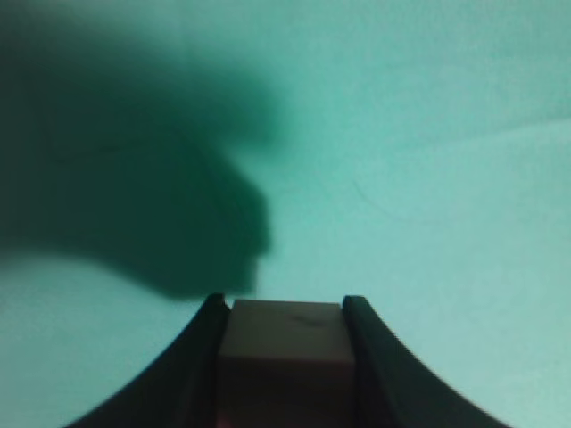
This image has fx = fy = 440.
1. i need the depth for point x=9, y=214
0.14 m
2. Estimate depth: point x=233, y=312.
0.11 m
3. what depth is point x=327, y=316 at
0.11 m
4. Tell me how far into the scene point x=467, y=186 sits, measured from the camera.
0.16 m
